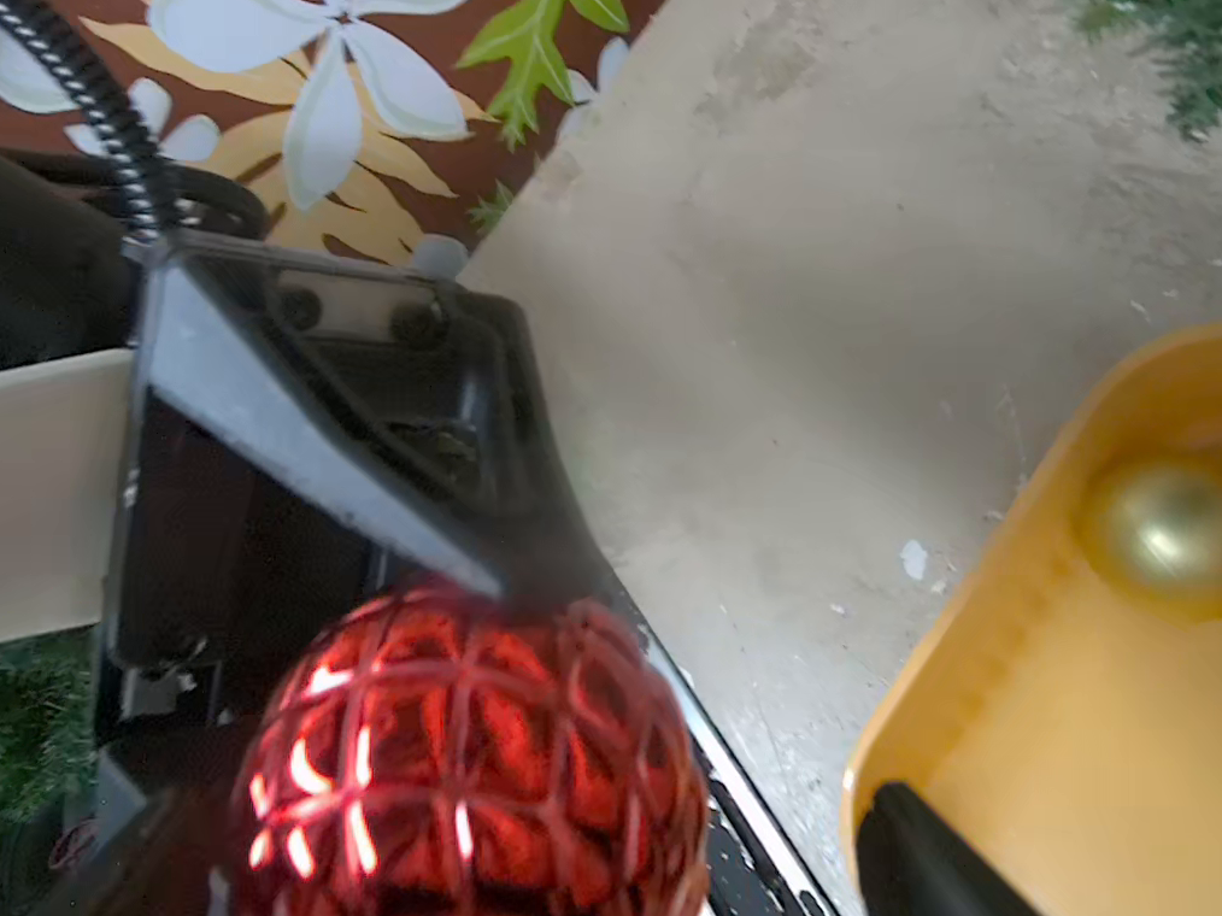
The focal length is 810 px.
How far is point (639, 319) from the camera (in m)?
0.56
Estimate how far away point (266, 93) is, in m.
0.64
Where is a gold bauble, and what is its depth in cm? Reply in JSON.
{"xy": [1179, 540], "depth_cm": 28.1}
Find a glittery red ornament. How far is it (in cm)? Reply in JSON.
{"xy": [473, 806], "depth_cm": 7.8}
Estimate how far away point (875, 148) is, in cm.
49.1
